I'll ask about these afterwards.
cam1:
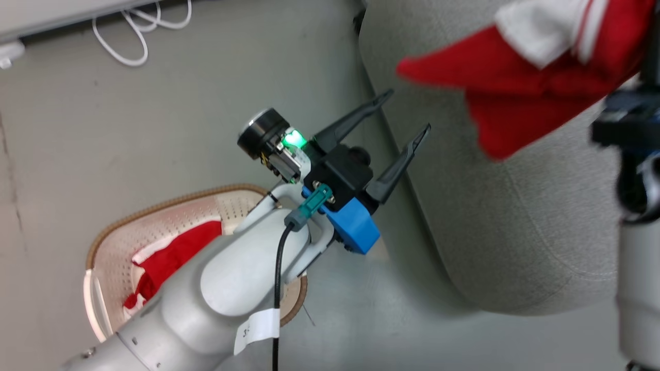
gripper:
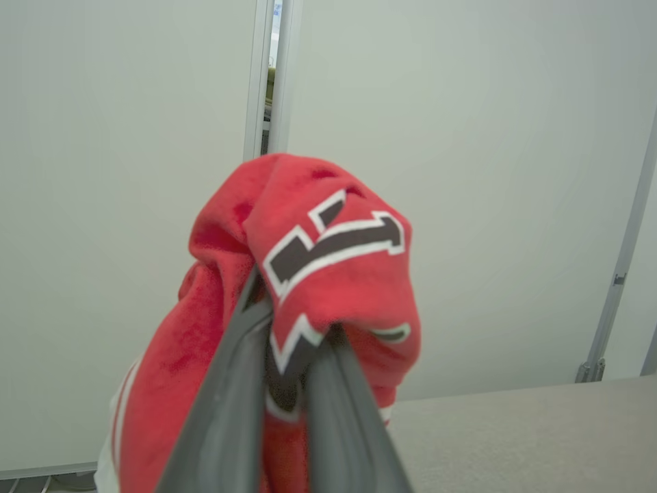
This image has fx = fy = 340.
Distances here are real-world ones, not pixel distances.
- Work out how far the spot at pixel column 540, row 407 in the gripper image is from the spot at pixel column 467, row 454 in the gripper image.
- 23.6 centimetres
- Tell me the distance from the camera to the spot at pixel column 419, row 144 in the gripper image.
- 71.9 centimetres
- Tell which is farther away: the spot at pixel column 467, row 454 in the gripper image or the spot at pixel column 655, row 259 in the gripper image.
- The spot at pixel column 655, row 259 in the gripper image
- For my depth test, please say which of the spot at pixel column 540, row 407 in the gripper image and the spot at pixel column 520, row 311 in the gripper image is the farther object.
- The spot at pixel column 520, row 311 in the gripper image
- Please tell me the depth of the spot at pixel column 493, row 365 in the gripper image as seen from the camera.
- 97.0 centimetres
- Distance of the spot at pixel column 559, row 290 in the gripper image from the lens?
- 99.9 centimetres
